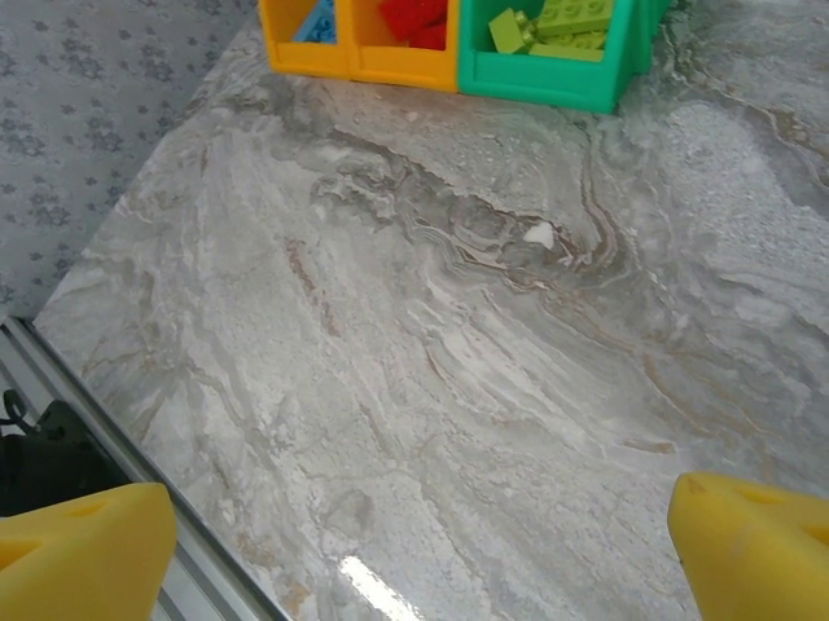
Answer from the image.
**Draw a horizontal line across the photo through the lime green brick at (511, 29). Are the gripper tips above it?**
no

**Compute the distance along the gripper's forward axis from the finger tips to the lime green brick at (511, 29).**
approx. 0.343 meters

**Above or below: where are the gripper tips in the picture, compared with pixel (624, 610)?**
above

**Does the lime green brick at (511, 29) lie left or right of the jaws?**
right

